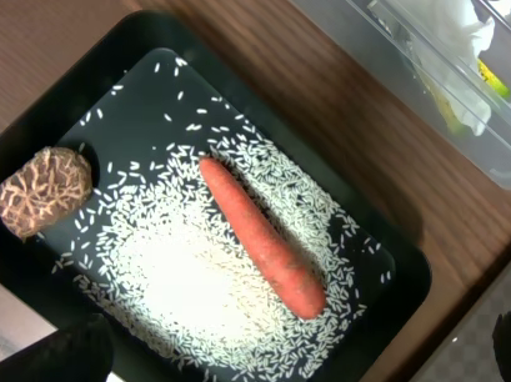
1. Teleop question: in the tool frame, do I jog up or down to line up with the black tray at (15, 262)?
Move down.
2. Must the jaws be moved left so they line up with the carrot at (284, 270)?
Yes.
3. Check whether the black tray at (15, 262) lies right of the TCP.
No.
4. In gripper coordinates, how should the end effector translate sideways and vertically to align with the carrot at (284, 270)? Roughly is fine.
You'd move 1 inch to the left and 4 inches down.
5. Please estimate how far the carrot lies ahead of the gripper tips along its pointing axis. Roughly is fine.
I'd say 6 inches.
